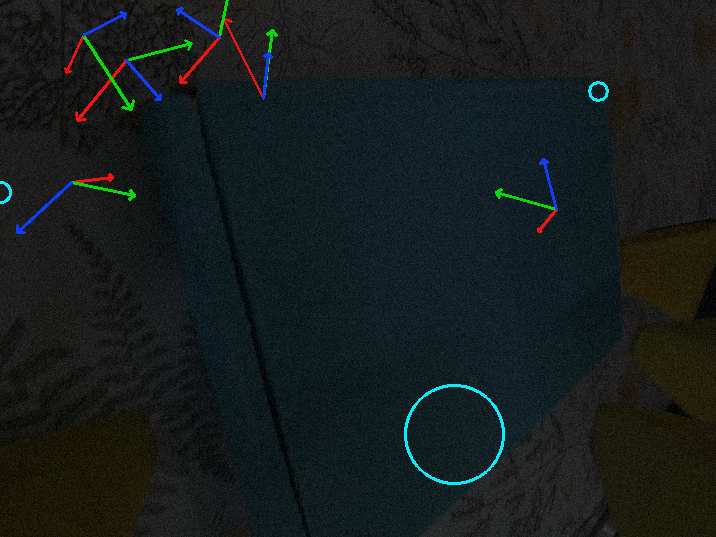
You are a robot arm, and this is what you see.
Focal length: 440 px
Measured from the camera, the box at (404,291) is 0.120 m away.
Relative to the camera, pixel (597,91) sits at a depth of 0.191 m.
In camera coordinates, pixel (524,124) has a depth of 0.154 m.
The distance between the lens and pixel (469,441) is 0.142 m.
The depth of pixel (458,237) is 0.133 m.
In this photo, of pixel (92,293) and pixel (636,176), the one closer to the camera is pixel (92,293).
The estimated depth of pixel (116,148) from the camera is 0.099 m.
